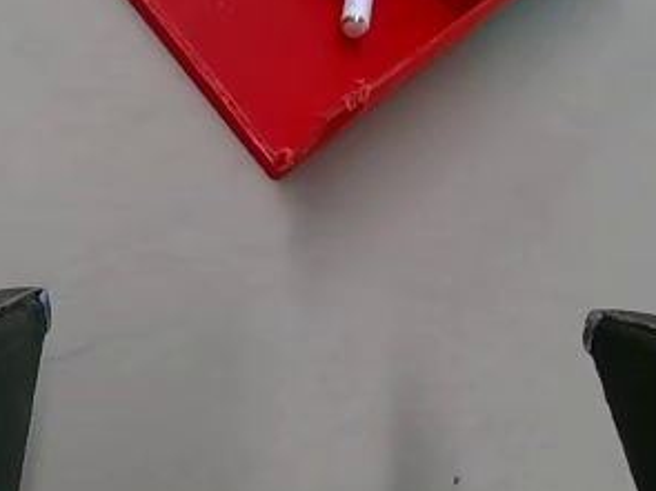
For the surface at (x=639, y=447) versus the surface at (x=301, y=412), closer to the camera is the surface at (x=639, y=447).
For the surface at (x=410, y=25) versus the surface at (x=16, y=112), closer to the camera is the surface at (x=16, y=112).
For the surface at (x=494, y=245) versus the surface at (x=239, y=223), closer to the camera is the surface at (x=239, y=223).
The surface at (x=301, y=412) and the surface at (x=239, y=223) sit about 3.7 centimeters from each other.
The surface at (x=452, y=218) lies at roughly 19.2 centimeters from the camera.
